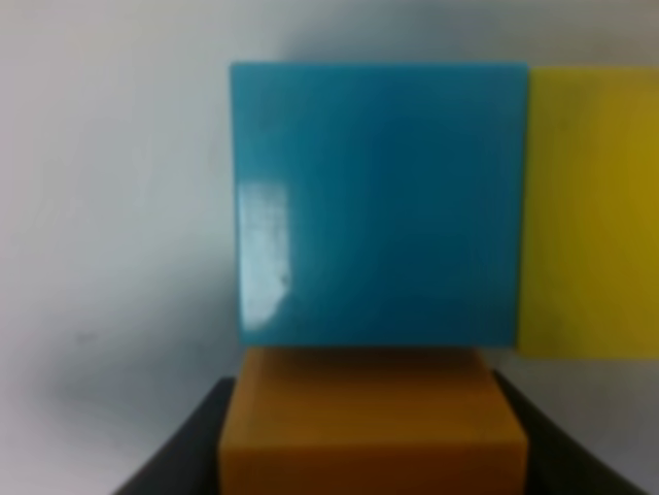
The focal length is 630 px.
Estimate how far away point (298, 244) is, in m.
0.092
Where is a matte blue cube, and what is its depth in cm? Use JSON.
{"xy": [379, 205], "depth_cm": 9.1}
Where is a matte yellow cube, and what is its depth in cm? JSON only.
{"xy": [594, 211], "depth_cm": 9.1}
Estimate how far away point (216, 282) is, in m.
0.136
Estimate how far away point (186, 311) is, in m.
0.137
